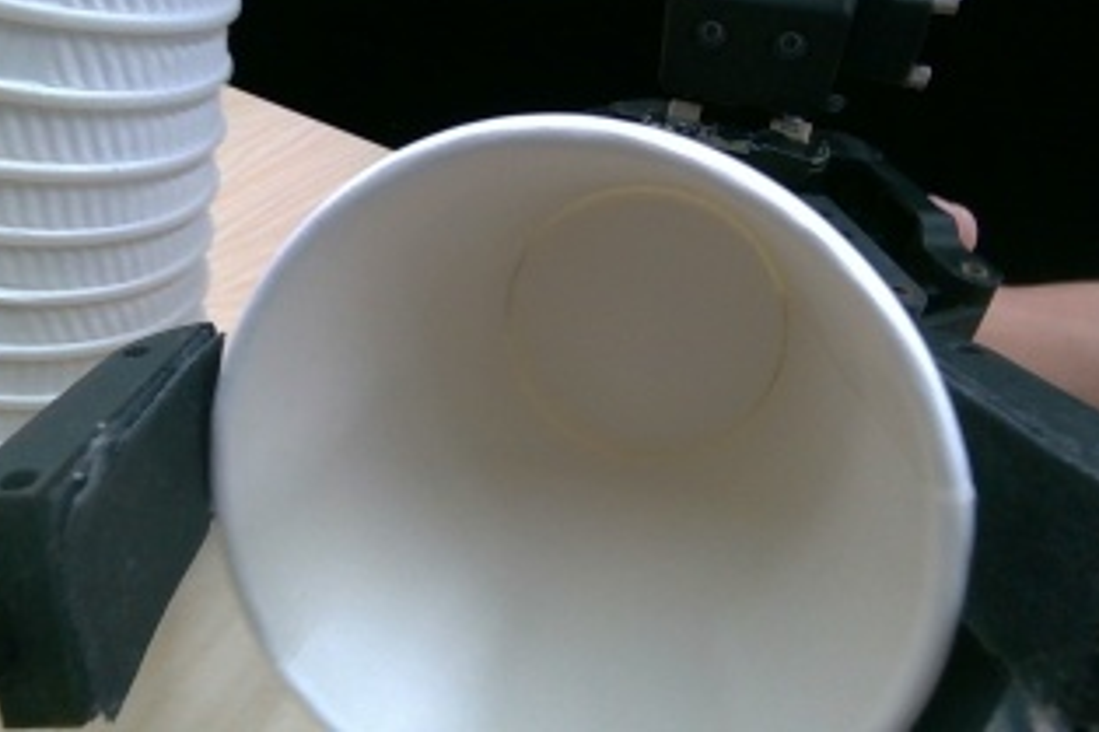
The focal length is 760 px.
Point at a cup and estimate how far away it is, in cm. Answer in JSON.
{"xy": [554, 579], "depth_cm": 9.5}
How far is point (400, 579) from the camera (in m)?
0.089
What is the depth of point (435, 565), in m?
0.092
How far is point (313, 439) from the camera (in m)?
0.085
